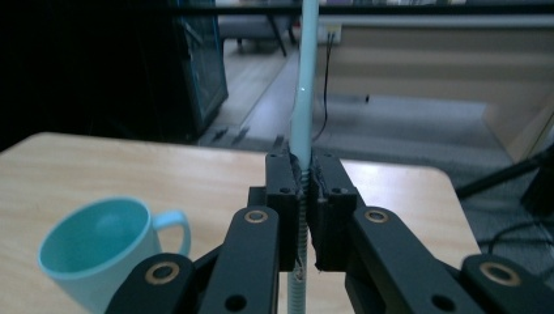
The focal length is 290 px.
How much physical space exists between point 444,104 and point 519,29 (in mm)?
1021

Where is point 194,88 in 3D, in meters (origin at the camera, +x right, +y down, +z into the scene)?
(-0.471, -0.391, 1.623)

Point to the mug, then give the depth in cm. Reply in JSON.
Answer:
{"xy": [98, 251], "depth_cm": 27.7}

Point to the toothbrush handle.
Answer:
(302, 98)

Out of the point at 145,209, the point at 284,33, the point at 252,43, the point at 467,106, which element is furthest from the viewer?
the point at 252,43

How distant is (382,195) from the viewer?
15.95 inches

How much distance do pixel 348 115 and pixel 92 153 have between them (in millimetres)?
1737

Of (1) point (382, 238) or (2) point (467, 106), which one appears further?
(2) point (467, 106)

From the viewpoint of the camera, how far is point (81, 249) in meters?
0.265

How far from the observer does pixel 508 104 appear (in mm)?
1281

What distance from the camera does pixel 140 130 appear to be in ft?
5.073

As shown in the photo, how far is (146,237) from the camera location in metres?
0.243

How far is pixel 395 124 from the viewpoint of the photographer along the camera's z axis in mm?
1874

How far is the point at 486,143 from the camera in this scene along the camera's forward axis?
165.8 centimetres

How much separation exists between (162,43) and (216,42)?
60.9 cm

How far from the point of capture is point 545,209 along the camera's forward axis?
1174mm

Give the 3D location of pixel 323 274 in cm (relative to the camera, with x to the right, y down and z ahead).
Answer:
(5.1, 12.8, 31.0)

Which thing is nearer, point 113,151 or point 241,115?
point 113,151

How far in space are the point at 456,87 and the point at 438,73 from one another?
4.22 inches
